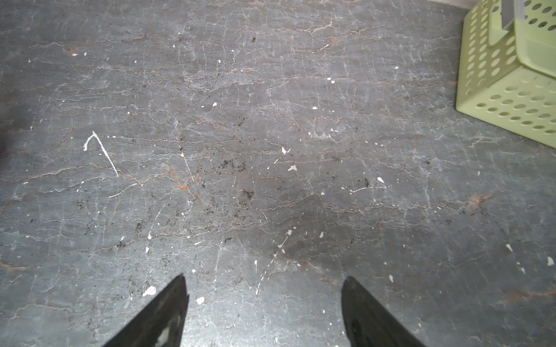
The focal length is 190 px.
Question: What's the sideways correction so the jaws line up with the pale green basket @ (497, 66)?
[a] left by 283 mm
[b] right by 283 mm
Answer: b

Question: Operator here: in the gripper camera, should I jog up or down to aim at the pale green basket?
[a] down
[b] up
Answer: b

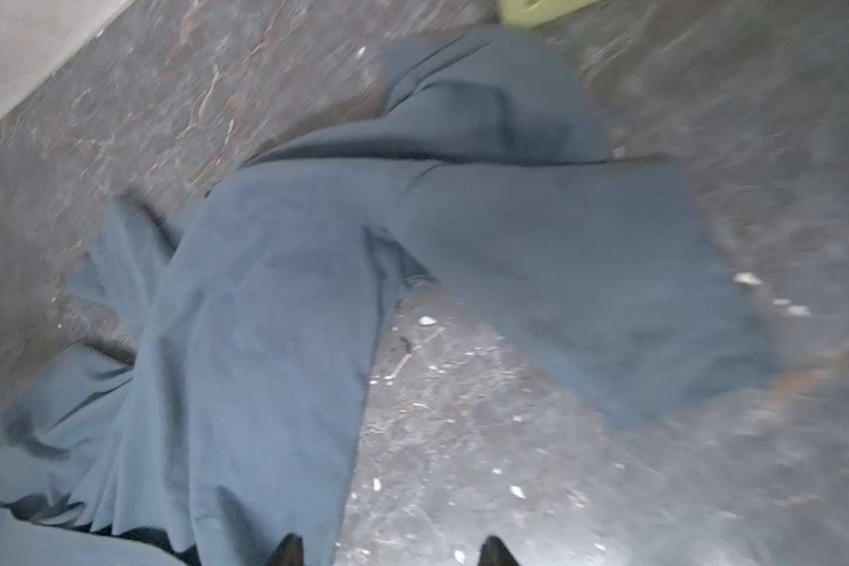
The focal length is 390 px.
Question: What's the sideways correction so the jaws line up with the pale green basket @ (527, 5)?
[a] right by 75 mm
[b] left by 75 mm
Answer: a

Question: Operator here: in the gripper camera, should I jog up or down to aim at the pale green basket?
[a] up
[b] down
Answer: a

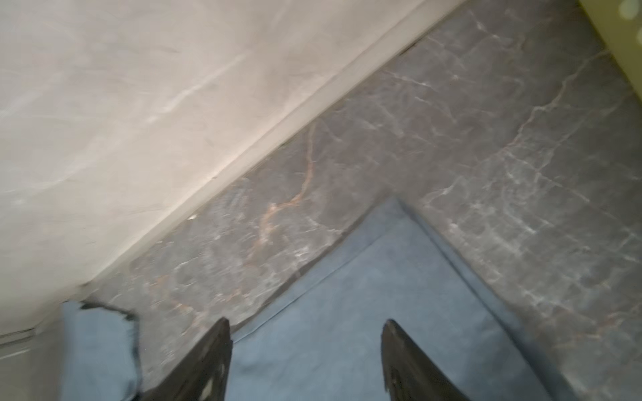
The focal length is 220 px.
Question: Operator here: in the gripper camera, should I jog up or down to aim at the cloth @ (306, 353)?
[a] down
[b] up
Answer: a

